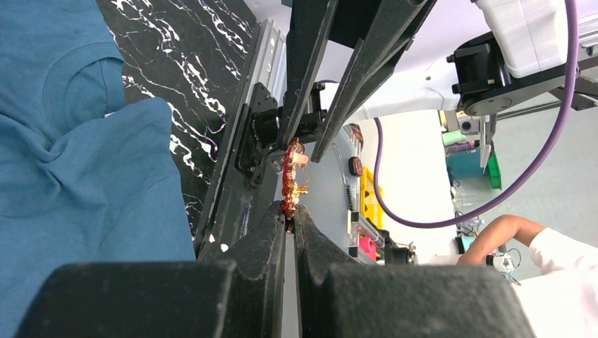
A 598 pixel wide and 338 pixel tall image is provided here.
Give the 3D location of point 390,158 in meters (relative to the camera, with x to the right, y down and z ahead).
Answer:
(0.818, -0.117, 2.574)

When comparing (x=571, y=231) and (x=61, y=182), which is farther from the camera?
(x=571, y=231)

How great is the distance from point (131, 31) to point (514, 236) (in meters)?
1.710

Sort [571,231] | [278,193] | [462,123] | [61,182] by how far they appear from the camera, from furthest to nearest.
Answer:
[571,231]
[462,123]
[278,193]
[61,182]

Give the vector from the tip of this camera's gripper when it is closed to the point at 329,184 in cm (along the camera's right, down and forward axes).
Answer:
(10.0, 1.5, 67.5)

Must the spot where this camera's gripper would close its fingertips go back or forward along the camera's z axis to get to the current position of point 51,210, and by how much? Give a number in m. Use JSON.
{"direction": "forward", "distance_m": 0.115}

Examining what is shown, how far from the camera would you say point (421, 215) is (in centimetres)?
232.6

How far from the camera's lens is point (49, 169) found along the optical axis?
0.752 ft

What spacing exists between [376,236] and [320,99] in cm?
69.0

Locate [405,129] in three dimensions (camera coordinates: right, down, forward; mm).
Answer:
(973, -365, 2634)

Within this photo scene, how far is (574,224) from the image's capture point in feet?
6.930

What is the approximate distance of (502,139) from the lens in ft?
7.915

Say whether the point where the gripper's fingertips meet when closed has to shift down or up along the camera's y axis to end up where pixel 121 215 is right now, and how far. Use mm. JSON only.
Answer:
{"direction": "down", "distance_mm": 29}

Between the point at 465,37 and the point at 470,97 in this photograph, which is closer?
the point at 470,97

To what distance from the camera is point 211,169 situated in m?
0.457

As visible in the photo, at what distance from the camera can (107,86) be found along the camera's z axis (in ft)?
1.074

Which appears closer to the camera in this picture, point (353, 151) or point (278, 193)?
point (278, 193)

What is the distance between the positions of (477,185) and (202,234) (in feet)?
8.582

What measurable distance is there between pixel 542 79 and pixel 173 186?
45.9cm

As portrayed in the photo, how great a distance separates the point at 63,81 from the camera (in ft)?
0.973

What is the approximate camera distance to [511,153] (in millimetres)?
2357

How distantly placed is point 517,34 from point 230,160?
1.321 feet

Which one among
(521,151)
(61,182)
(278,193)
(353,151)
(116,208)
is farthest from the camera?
(521,151)

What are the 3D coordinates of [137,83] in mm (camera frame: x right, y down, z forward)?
(-192, -109, 374)

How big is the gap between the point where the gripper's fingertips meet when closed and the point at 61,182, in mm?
203

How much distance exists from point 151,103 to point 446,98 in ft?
1.226

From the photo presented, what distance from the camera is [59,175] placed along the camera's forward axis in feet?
0.771
